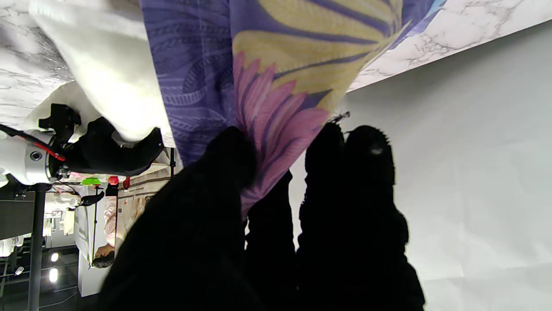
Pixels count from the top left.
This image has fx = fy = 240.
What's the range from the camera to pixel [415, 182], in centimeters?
Pixel [415, 182] sits about 46.0 cm away.
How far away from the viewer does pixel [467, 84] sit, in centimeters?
The camera is 41.3 cm from pixel [467, 84].
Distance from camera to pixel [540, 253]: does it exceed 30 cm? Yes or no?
yes
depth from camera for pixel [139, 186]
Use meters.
Maybe 2.166 m.
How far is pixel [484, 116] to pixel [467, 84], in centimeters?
Approximately 6.5 cm.
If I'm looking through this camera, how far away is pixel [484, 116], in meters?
0.396 m, roughly.
